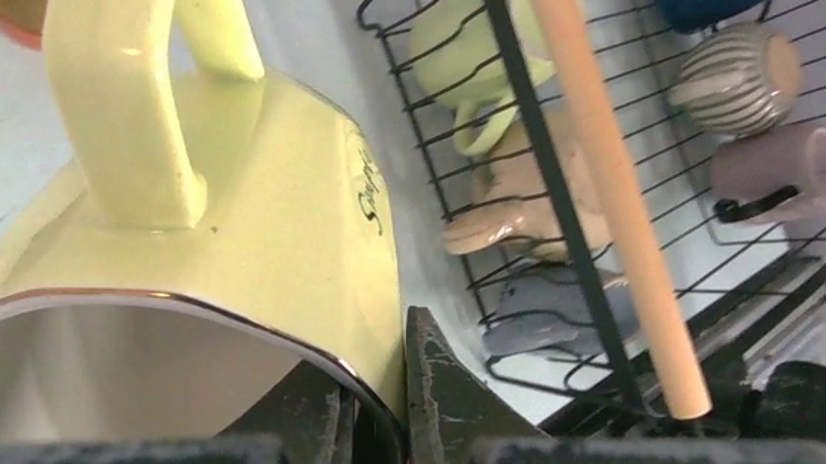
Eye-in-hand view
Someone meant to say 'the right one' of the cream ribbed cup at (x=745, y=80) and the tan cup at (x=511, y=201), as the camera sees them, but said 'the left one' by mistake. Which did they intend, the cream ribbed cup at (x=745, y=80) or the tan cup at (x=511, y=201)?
the cream ribbed cup
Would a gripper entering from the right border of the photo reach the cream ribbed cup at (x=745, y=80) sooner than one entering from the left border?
yes
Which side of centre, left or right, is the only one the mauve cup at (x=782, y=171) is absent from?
left
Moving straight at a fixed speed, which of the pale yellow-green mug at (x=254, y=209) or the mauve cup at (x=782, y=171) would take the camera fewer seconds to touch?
the pale yellow-green mug
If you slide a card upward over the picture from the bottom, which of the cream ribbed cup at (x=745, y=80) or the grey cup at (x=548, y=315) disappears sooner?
the grey cup
